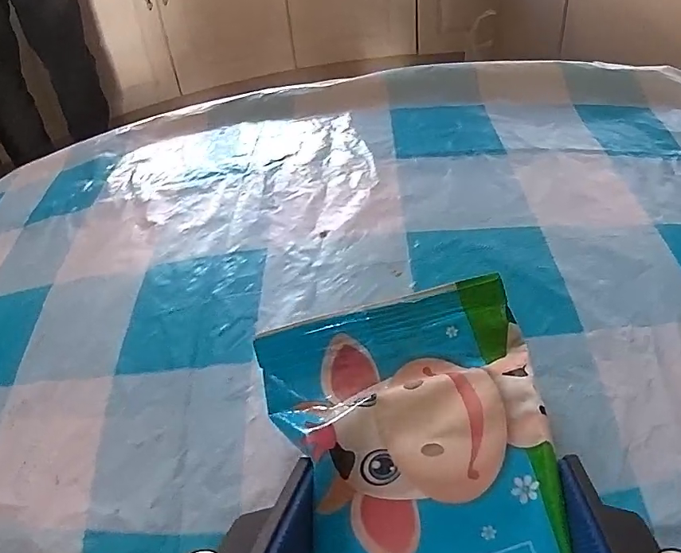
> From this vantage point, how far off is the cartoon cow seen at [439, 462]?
10.0cm.
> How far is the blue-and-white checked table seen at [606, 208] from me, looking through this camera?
19.2cm.
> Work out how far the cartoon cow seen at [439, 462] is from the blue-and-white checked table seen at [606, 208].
15.1cm.
